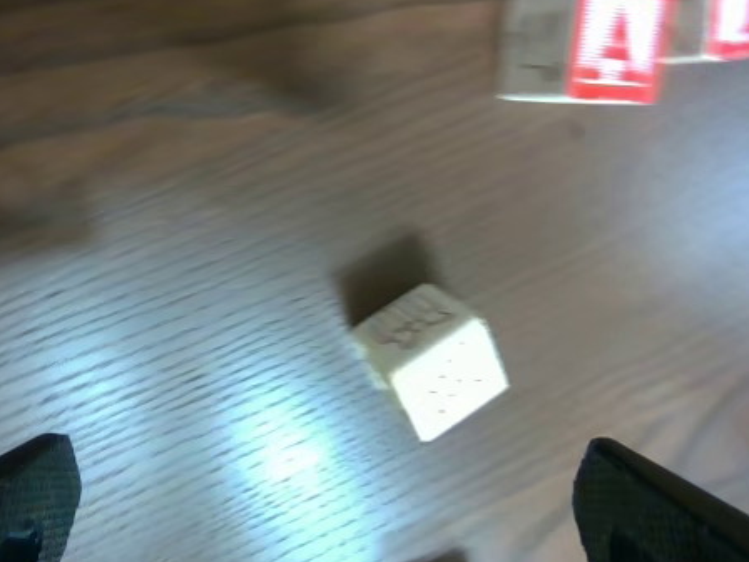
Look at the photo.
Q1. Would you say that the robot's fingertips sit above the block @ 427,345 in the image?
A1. No.

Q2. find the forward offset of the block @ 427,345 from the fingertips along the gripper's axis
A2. 0.055 metres.

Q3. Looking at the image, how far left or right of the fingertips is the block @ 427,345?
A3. Right 0.030 metres.

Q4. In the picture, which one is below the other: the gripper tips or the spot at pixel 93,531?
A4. The spot at pixel 93,531.

